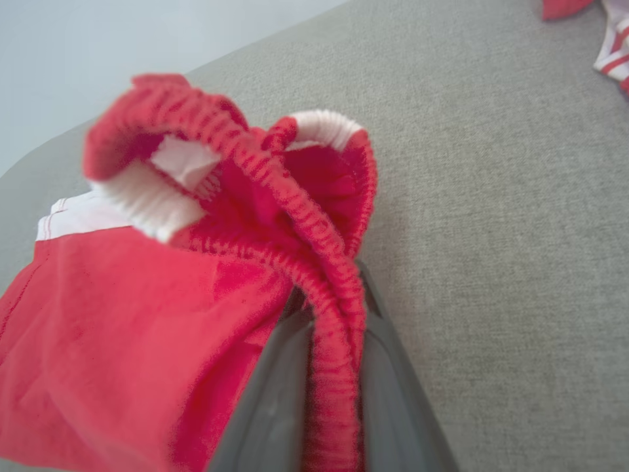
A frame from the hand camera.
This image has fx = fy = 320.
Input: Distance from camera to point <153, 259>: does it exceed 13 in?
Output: no
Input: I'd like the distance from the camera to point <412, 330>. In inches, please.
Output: 4.6 in
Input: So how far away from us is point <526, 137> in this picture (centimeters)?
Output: 13.1 cm
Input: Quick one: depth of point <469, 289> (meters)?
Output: 0.113 m
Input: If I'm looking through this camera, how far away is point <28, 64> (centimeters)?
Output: 53.5 cm
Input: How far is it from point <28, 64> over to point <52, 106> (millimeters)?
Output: 75 mm
